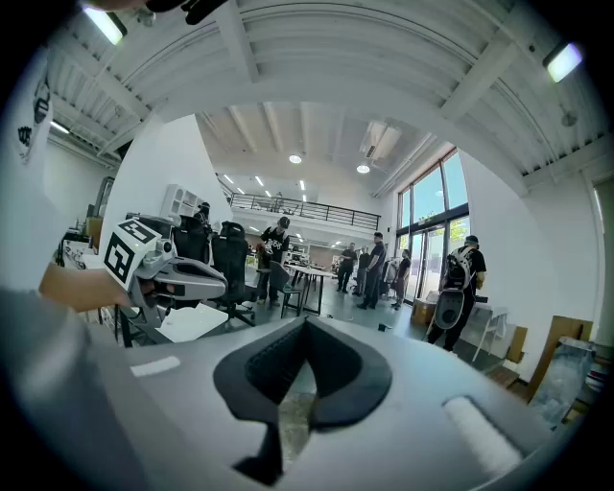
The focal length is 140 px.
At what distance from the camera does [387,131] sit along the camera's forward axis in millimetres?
3320

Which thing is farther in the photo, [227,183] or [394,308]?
[227,183]

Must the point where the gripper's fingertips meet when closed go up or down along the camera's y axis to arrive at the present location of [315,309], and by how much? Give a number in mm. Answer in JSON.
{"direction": "down", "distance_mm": 1123}

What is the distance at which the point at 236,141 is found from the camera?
5.737 m

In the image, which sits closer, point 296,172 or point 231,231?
point 231,231

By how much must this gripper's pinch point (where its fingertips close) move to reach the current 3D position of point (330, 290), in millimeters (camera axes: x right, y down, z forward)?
(749, 1393, 4472)

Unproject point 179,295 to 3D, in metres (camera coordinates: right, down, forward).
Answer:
(-0.175, 0.069, 0.154)

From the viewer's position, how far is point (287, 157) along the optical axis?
252.60 inches

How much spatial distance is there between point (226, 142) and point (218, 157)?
1.222 meters

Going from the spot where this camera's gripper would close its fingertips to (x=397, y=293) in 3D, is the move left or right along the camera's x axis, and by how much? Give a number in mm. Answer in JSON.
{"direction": "right", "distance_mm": 2483}

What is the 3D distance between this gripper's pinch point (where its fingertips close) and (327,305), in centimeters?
316.6

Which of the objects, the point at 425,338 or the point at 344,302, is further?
the point at 344,302

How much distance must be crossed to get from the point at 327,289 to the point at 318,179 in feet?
16.323

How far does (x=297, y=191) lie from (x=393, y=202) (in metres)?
4.423

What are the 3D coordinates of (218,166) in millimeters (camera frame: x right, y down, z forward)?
(-4864, -4329, 6558)

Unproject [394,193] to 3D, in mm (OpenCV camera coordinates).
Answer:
(3660, -2220, 5365)

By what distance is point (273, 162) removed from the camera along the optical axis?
6484mm

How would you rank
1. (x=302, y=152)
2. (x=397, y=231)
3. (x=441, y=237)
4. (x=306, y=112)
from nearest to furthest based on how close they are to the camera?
(x=441, y=237)
(x=306, y=112)
(x=397, y=231)
(x=302, y=152)

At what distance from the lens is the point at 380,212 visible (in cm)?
647.8

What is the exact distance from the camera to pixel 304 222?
6243 mm

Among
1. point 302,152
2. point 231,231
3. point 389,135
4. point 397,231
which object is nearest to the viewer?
point 231,231

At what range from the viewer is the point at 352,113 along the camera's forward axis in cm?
364.2

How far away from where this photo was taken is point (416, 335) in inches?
72.75

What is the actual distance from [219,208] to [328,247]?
496.1 cm

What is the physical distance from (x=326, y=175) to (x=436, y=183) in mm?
4651

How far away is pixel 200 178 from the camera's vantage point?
9.569 ft

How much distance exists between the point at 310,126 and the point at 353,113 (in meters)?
1.739
